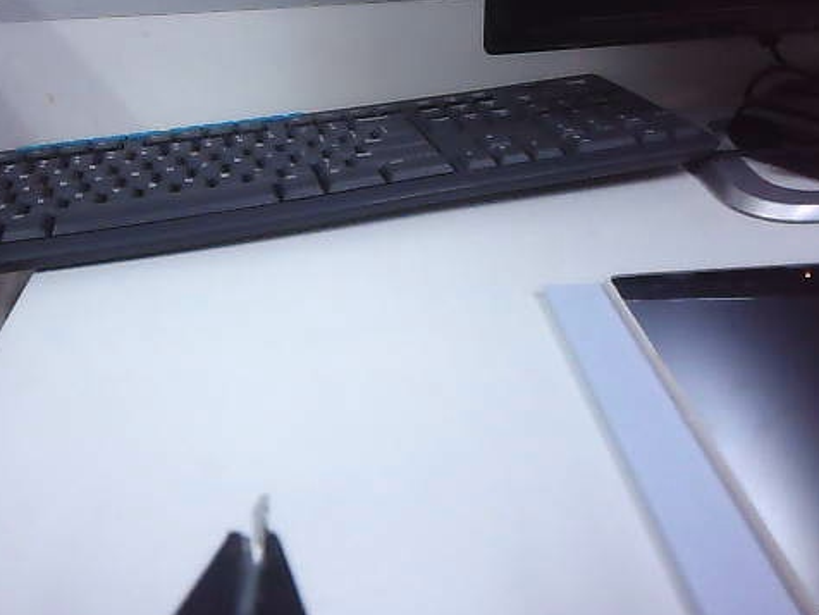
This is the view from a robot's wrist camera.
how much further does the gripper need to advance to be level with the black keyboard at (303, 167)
around 32.6 centimetres
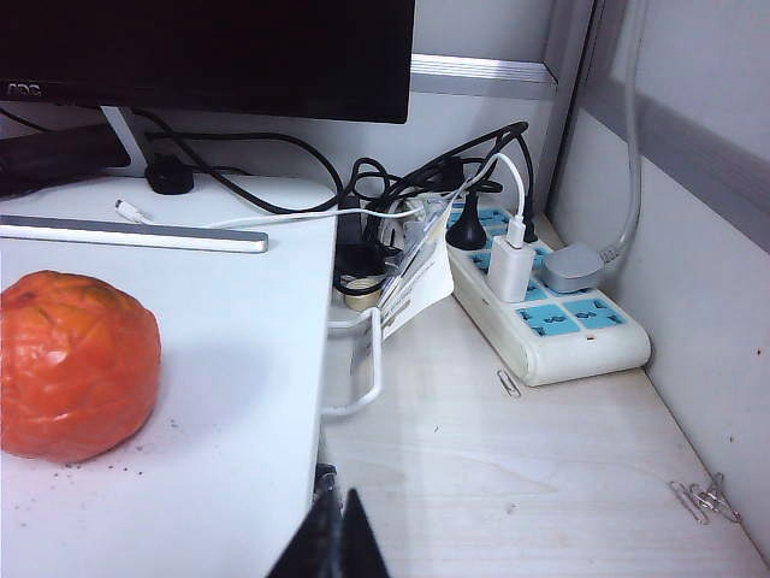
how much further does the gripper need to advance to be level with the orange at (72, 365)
around 9.1 centimetres
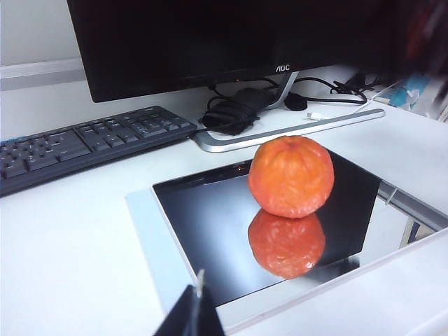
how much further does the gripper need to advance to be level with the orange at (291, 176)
around 16.2 centimetres
